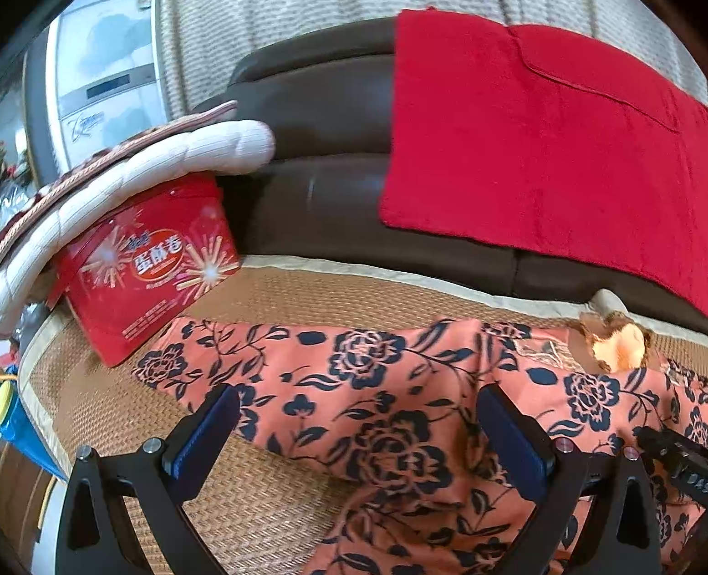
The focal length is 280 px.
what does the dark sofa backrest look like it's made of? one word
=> leather
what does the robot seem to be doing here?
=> it seems to be handling a piece of floral clothing laid out on a sofa.
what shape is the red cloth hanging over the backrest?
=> it's roughly rectangular with a rounded corner.
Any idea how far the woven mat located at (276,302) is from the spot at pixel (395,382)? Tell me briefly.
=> Around 21.2 cm, point to point.
